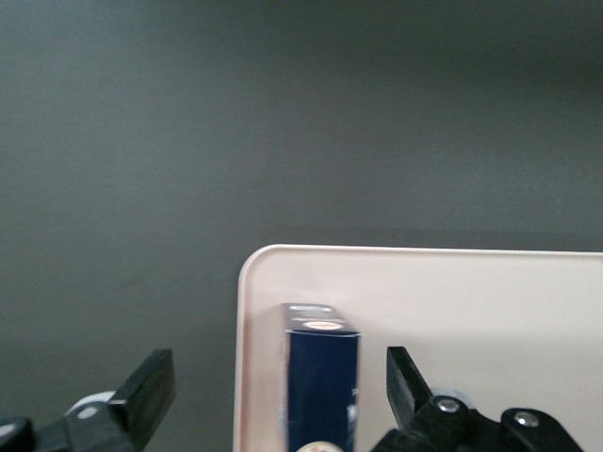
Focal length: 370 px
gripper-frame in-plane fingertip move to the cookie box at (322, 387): right by 2.2 centimeters, down by 3.1 centimeters
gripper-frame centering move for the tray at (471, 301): right by 16.8 centimeters, down by 4.2 centimeters
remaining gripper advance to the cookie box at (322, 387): 1.8 centimeters
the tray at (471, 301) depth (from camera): 33.8 centimeters
